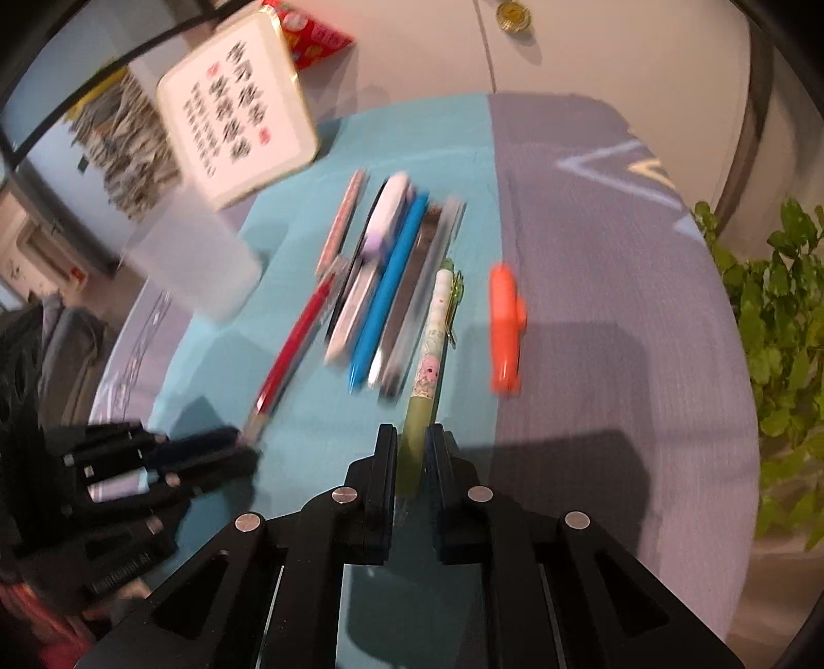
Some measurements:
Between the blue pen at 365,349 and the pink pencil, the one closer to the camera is the blue pen.
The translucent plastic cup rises 9.6 cm from the work surface.
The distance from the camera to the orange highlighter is 14.6 cm.
